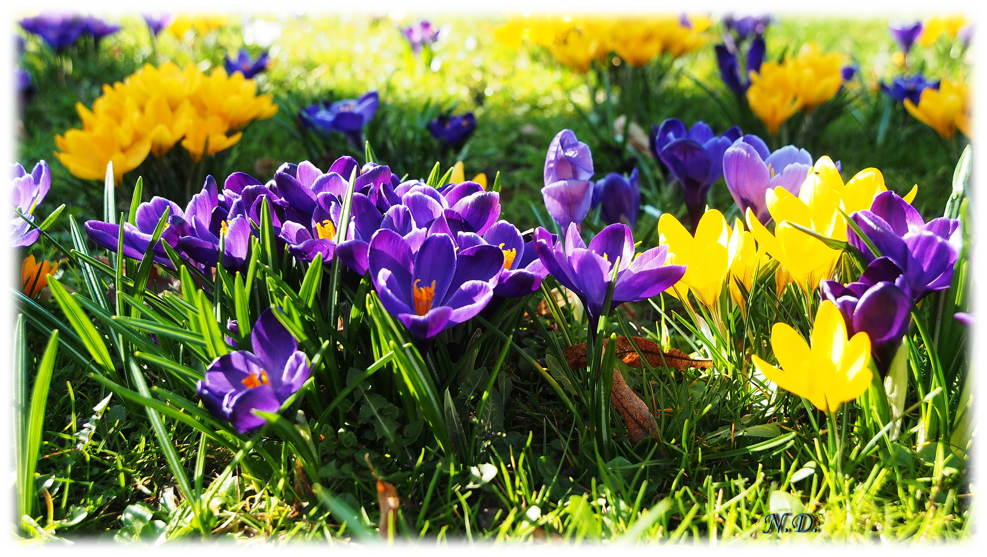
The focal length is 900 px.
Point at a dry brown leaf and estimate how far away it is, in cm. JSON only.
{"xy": [634, 358], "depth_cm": 46.8}
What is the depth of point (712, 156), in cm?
52.6
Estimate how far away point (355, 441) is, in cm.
40.0
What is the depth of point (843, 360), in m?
0.355
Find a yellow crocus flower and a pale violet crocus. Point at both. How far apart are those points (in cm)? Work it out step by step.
Yellow crocus flower: at (820, 361), depth ~ 35.9 cm
Pale violet crocus: at (762, 173), depth ~ 46.0 cm
Difference in the image plane ~ 8.7 cm
Depth difference = 46.0 - 35.9 = 10.1 cm
Distance = sqrt(difference in the image plane**2 + depth difference**2) = sqrt(8.7**2 + 10.1**2) = 13.3 cm
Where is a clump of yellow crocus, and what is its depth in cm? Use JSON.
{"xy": [160, 119], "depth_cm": 62.7}
